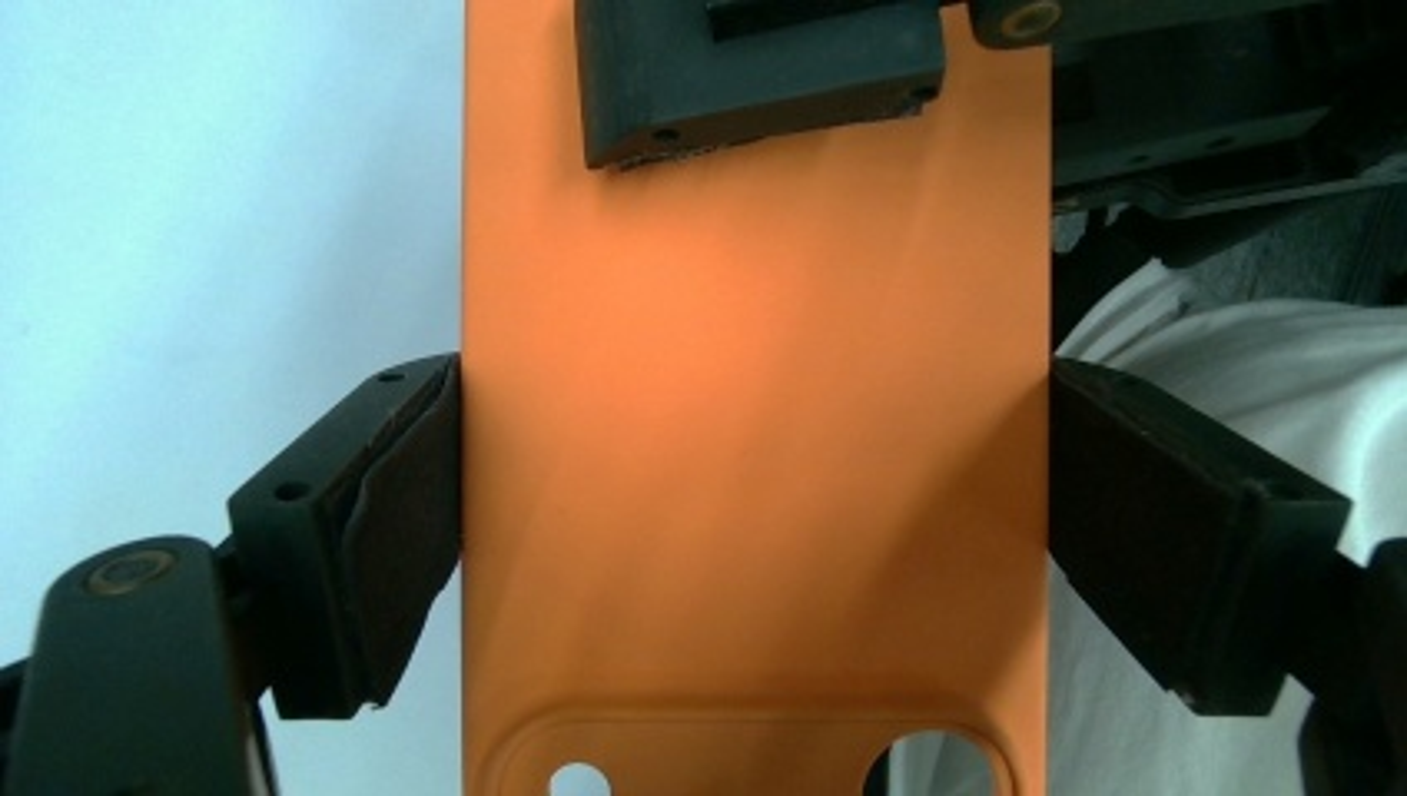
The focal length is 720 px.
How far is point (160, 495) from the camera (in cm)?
19.7
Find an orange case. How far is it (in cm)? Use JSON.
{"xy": [758, 349], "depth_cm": 8.4}
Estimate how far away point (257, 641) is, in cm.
6.2
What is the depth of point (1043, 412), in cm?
8.5
